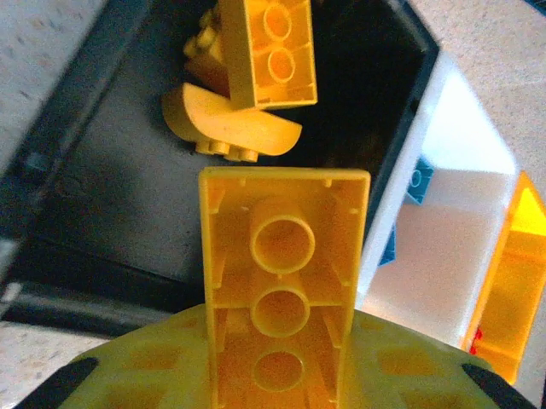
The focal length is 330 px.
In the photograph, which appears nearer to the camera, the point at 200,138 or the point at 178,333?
the point at 178,333

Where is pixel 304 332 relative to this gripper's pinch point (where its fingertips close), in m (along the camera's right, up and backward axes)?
(0.006, 0.003, 0.014)

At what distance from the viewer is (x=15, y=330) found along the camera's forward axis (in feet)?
0.46

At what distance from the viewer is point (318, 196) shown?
0.07 m

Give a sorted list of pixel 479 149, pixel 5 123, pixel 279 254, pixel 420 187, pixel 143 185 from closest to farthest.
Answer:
pixel 279 254
pixel 5 123
pixel 143 185
pixel 479 149
pixel 420 187

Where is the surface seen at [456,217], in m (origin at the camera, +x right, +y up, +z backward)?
(0.130, -0.010, -0.233)

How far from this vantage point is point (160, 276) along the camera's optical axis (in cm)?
17.3

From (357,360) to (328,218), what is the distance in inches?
1.19

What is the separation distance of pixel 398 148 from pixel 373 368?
11.0 centimetres

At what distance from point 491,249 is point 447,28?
19.8 centimetres

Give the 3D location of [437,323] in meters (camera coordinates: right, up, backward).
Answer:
(0.106, -0.077, -0.213)

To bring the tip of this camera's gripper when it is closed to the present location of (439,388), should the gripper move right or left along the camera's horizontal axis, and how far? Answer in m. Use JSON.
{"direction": "right", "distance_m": 0.027}

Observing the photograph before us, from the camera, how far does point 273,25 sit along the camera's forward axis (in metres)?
0.13

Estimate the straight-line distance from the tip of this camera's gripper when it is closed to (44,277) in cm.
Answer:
8.1

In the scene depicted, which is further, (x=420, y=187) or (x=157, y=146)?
(x=420, y=187)

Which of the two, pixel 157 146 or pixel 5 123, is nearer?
pixel 5 123

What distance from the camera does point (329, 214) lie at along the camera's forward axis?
0.08 m

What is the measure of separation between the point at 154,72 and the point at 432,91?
13.2 cm

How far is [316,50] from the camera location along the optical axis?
173 millimetres

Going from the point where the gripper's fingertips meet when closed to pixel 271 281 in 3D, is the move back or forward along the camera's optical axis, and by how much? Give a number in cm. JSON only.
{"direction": "back", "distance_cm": 2.2}

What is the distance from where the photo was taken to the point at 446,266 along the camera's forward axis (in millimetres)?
225

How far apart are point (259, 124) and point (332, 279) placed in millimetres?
98

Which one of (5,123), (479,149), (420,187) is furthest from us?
(420,187)

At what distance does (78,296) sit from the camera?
113 millimetres

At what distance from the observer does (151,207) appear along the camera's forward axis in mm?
165

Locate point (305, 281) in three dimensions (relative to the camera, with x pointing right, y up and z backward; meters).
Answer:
(0.008, -0.018, -0.077)

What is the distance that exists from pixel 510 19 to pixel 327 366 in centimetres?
43.0
